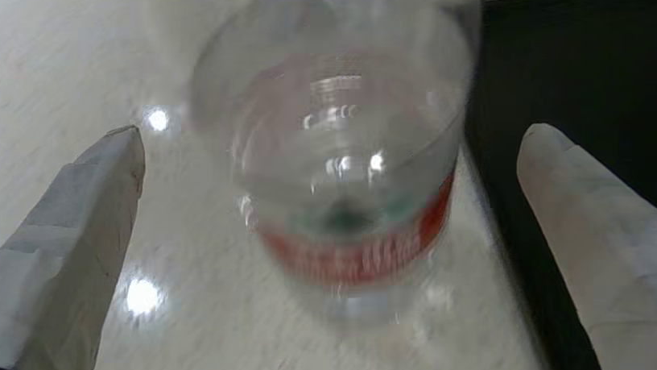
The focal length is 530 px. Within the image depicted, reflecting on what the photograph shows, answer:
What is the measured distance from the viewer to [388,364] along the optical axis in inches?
8.59

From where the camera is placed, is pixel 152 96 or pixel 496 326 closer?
pixel 496 326

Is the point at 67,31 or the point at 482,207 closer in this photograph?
the point at 482,207

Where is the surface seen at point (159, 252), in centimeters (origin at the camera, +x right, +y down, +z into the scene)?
(-8.3, 3.3, 25.3)

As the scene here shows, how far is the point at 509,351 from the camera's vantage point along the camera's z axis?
0.217 meters

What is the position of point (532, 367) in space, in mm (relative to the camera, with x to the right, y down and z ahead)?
(79, 71, 213)

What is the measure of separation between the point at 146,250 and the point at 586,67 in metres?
0.243

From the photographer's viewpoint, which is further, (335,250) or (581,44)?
(581,44)

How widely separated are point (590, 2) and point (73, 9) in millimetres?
338

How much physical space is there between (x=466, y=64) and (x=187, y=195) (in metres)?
0.166

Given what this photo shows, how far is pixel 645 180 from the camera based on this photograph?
0.801 ft

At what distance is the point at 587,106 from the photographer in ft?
0.875

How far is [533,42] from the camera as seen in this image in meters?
0.291

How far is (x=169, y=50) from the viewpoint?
0.328 meters

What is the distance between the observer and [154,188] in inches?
10.75

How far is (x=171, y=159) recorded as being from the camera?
28.2 centimetres

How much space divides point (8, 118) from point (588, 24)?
13.58 inches

